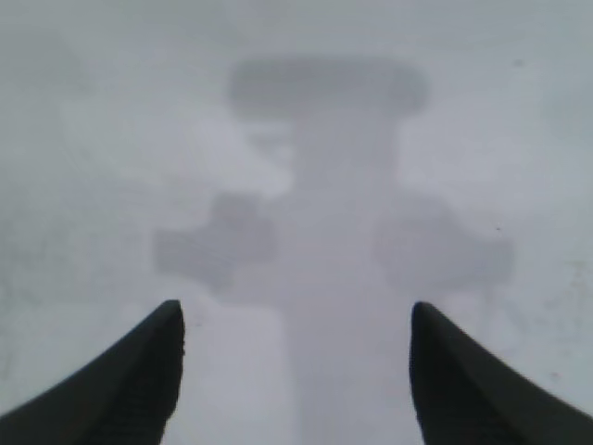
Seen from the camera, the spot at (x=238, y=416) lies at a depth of 23.4 cm.
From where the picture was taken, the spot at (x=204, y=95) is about 20.7 cm away.
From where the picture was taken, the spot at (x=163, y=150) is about 21.2 cm away.
